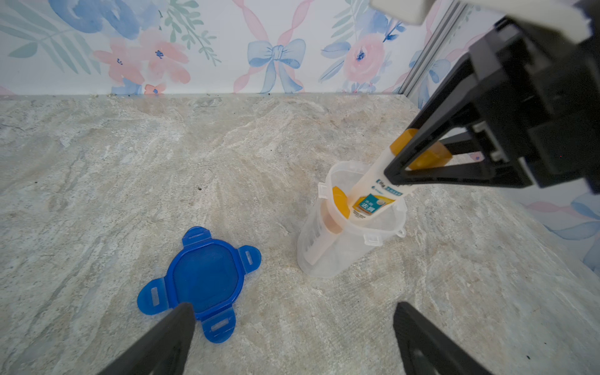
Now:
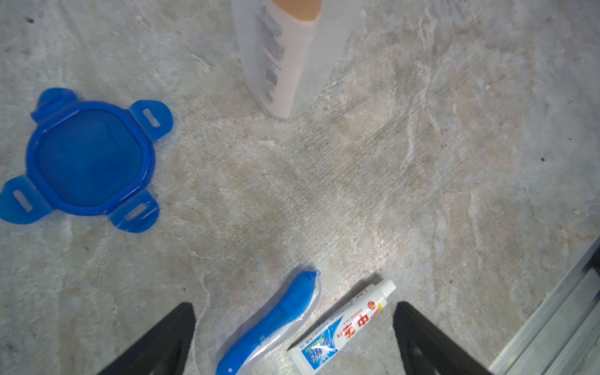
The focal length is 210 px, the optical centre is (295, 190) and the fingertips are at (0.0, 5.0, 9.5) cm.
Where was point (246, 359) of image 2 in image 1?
out of view
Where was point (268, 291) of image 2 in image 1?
out of view
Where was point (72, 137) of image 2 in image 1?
[199, 259]
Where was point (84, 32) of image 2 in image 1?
[224, 199]
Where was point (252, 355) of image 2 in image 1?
out of view
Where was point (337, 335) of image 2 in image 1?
out of view
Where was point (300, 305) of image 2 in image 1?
out of view
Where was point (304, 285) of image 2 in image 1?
out of view
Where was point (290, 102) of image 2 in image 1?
[332, 268]
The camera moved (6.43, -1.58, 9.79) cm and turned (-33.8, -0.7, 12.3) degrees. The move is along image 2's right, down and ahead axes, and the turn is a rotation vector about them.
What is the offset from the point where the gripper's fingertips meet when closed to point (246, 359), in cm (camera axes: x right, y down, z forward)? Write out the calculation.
Same point in image 1: out of view, so can't triangulate
Depth ≈ 15.9 cm
Right of the camera ≈ -3.7 cm
Down from the camera ≈ 12.0 cm
From the fingertips = (right, down, depth) − fingertips = (-3.7, 12.0, 15.9) − (0.0, 5.0, 9.5) = (-3.7, 7.0, 6.4) cm
Would the fingertips close on that exact spot? no
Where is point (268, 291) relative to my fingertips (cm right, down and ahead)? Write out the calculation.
Same point in image 1: out of view, so can't triangulate
Depth ≈ 17.8 cm
Right of the camera ≈ -2.3 cm
Down from the camera ≈ 8.0 cm
From the fingertips = (right, down, depth) − fingertips = (-2.3, 8.0, 17.8) − (0.0, 5.0, 9.5) = (-2.3, 3.0, 8.3) cm
Would the fingertips close on that exact spot? no
